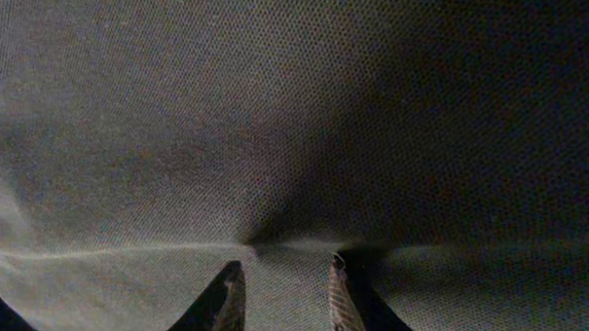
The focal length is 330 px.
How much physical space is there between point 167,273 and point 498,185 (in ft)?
0.375

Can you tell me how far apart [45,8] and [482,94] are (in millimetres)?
121

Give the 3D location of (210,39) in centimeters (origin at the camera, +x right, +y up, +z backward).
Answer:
(-2.1, 3.2, -8.3)

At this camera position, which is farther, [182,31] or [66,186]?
[66,186]

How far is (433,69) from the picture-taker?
7.0cm

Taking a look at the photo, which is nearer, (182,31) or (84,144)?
(182,31)

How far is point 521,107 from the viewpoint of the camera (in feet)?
0.219

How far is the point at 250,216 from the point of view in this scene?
0.099 meters

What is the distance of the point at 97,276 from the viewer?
0.478 ft

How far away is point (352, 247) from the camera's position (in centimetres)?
9.2

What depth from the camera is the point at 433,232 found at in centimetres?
8.3

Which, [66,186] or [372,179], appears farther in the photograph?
[66,186]

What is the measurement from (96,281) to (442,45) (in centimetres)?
16.3

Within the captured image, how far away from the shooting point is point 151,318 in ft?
0.471

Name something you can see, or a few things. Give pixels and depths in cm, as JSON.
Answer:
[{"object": "fabric", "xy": [267, 114], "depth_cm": 8.6}]

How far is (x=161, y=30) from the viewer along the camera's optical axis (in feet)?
0.285

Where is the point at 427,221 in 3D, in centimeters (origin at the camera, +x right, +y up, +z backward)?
(3.2, -1.4, -8.2)

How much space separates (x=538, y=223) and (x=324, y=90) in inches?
2.19
